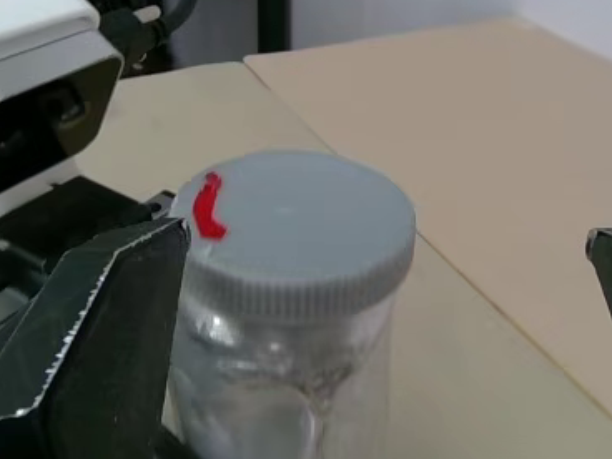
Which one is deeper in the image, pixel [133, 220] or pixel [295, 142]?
pixel [295, 142]
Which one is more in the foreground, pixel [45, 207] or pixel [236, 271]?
pixel [236, 271]
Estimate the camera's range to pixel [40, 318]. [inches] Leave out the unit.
2.7
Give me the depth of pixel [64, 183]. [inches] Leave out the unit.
7.8
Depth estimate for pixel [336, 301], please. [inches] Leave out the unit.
4.9
